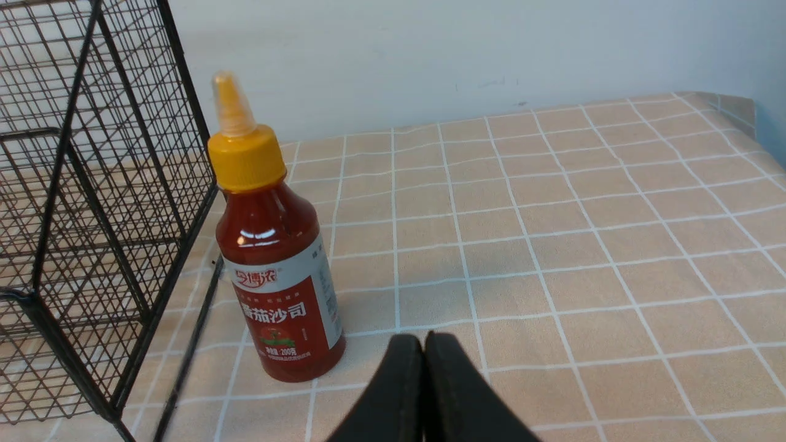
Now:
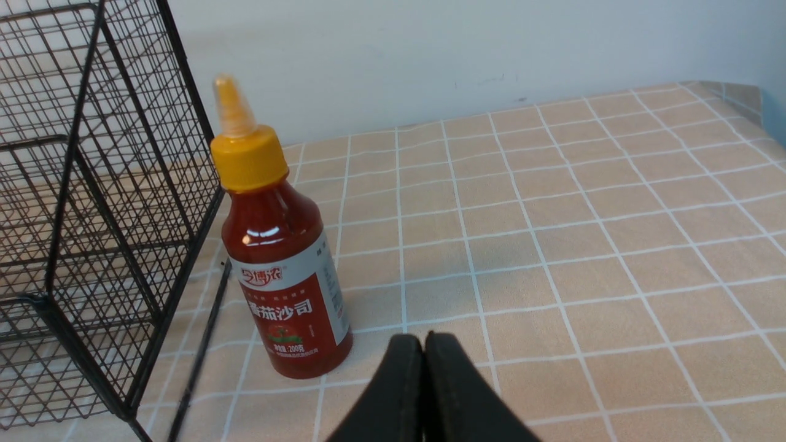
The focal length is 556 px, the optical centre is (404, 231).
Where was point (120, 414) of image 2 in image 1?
[104, 415]
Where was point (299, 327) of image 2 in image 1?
[292, 330]
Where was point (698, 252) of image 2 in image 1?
[692, 264]
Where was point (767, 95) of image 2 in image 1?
[762, 108]
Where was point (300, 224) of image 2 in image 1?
[297, 227]
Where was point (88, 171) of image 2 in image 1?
[79, 165]
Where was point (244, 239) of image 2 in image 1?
[239, 240]
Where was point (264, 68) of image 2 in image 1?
[261, 65]
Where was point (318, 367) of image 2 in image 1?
[310, 371]
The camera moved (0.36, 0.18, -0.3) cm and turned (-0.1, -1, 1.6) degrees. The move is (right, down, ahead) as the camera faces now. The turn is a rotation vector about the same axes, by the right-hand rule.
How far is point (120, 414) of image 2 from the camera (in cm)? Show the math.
Same point in image 1: (104, 415)
Lens distortion: small
Corrected for the turn = (104, 415) rotated by (0.1, 1, -1.6) degrees = (122, 420)
Shift in y = 420 − 414 = 6 px, too small to triangulate
Depth ≈ 24.3 cm
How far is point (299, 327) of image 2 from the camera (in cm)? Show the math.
Same point in image 1: (292, 330)
Lens distortion: small
Corrected for the turn = (292, 330) rotated by (0.1, 1, -1.6) degrees = (305, 332)
Shift in x = 305 − 299 = 6 px, too small to triangulate
Depth ≈ 29.3 cm
